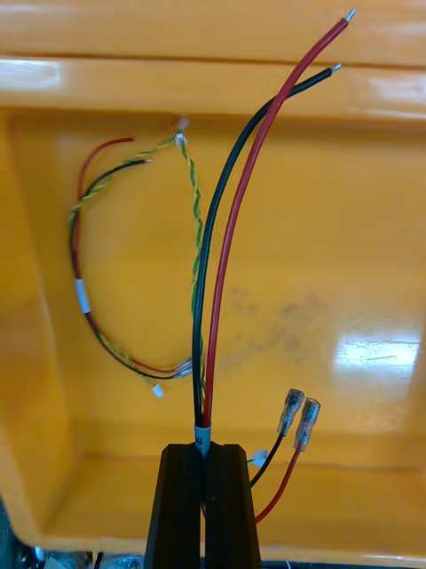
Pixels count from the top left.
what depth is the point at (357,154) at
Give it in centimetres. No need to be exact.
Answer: approx. 18 centimeters
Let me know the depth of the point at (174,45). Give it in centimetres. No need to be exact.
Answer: approx. 11 centimeters
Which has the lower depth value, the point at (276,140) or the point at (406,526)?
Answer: the point at (276,140)
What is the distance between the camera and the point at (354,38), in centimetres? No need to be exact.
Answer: approx. 11 centimeters
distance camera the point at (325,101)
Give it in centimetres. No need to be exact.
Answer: approx. 12 centimeters
